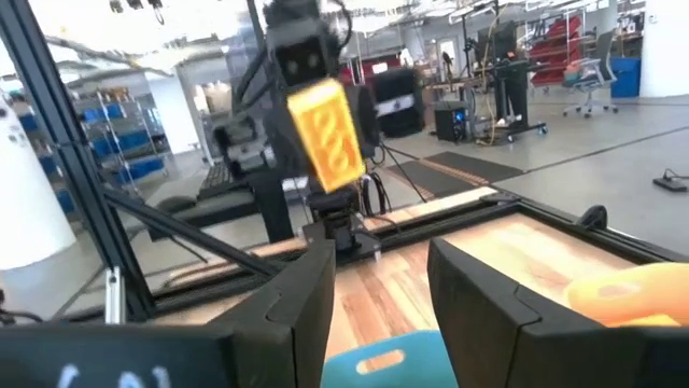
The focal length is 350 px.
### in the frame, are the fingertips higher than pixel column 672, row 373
Yes.

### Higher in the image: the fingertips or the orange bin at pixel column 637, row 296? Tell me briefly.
In the image, the fingertips appear higher than the orange bin at pixel column 637, row 296.

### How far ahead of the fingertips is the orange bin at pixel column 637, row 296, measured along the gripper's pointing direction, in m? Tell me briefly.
Roughly 0.20 meters ahead of the tips.

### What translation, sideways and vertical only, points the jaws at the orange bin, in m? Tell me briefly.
0.28 meters right and 0.17 meters down, then it's aligned.

